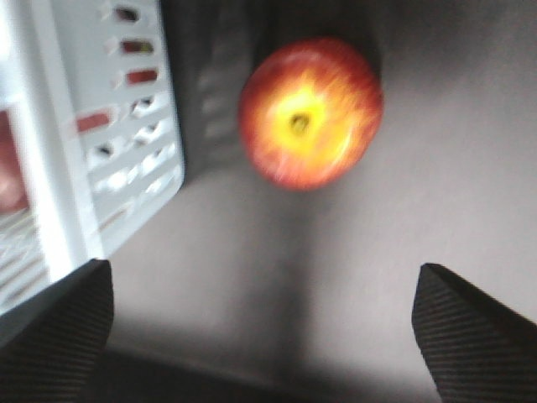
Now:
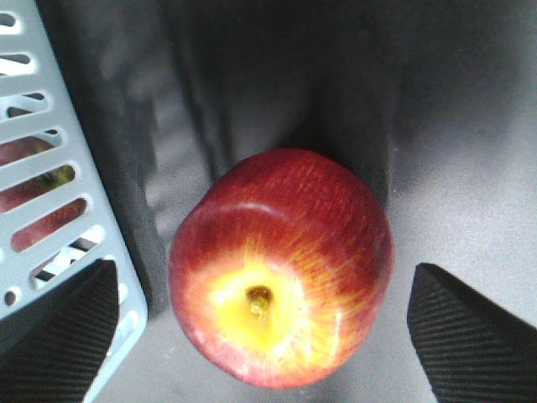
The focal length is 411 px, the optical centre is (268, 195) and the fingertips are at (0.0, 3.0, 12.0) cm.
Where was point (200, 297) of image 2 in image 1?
[266, 110]
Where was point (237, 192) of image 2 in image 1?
[297, 48]
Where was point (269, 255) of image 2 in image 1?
[317, 82]
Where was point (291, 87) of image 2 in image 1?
[325, 1]
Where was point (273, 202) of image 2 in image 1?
[323, 52]
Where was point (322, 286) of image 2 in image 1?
[347, 102]
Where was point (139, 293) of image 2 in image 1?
[182, 157]
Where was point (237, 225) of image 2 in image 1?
[298, 64]
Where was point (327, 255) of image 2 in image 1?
[352, 84]
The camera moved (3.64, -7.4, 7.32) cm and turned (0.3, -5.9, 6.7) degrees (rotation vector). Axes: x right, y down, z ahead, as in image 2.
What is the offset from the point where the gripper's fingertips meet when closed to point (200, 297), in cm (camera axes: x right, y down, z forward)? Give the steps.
In image 1: (266, 110)
Lens distortion: small
Without the rotation = (266, 110) rotated by (-0.3, 5.9, -6.7) degrees = (299, 110)
Shift in y = 110 - 297 = -187 px
Pixels from centre = 110 - 195 = -85 px
Depth = (focal length * move down - pixels from centre * move ahead) / shift = (411 * (-7.4) - (-85) * 7.32) / (-187) = (-3041.4 - (-622.2)) / (-187) = -2419.2 / (-187) = 12.9 cm
Right of the camera = (x - centre x) * depth / focal length = (200 - 268) * 12.9 / 411 = -2.1 cm
Down from the camera = (y - centre y) * depth / focal length = (297 - 195) * 12.9 / 411 = 3.2 cm
From the fingertips = (right, down, depth) - fingertips = (-2.1, 3.2, 12.9) - (0.0, 3.0, 12.0) = (-2.1, 0.2, 0.9) cm
Would the fingertips close on that exact spot? maybe
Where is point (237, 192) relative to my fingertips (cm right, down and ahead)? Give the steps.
In image 1: (297, 48)
Lens distortion: small
Without the rotation = (297, 48) rotated by (-0.3, 5.9, -6.7) degrees = (322, 44)
Shift in y = 44 - 192 = -148 px
Pixels from centre = 44 - 195 = -151 px
Depth = (focal length * move down - pixels from centre * move ahead) / shift = (411 * (-7.4) - (-151) * 7.32) / (-148) = (-3041.4 - (-1105.32)) / (-148) = -1936.08 / (-148) = 13.1 cm
Right of the camera = (x - centre x) * depth / focal length = (237 - 268) * 13.1 / 411 = -1.0 cm
Down from the camera = (y - centre y) * depth / focal length = (192 - 195) * 13.1 / 411 = -0.1 cm
From the fingertips = (right, down, depth) - fingertips = (-1.0, -0.1, 13.1) - (0.0, 3.0, 12.0) = (-1.0, -3.1, 1.1) cm
Would the fingertips close on that exact spot? no
